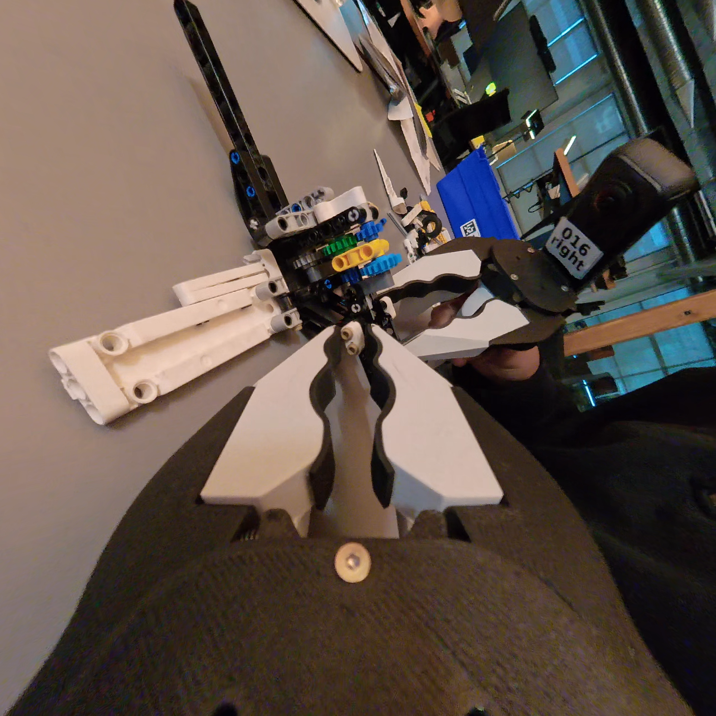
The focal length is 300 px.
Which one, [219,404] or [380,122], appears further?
[380,122]

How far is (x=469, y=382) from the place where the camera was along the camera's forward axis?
12.87 inches

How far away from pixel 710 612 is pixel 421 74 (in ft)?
9.722

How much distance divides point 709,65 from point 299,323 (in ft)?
18.430

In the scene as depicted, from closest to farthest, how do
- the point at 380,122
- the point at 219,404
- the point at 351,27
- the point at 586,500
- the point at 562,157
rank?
the point at 219,404 < the point at 586,500 < the point at 380,122 < the point at 351,27 < the point at 562,157

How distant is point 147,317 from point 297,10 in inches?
16.24

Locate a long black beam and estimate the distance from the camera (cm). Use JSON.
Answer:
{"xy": [220, 100], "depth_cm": 14.8}

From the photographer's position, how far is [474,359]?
0.884ft

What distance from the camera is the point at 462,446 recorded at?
75mm

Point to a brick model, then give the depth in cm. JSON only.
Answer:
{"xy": [341, 256], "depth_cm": 13.8}

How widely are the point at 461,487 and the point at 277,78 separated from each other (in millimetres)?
319

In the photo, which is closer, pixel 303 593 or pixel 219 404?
pixel 303 593

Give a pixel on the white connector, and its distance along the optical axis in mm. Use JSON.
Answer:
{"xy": [351, 338], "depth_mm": 141}

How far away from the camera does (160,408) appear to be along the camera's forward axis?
103 mm

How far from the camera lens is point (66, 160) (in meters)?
0.104

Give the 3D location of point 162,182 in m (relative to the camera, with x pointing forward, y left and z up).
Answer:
(0.131, 0.085, 0.077)

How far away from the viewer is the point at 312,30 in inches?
13.31

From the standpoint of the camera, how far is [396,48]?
2.165 metres

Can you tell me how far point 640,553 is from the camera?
0.638ft

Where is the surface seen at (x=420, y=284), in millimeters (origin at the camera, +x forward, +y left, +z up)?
(201, -42, 49)
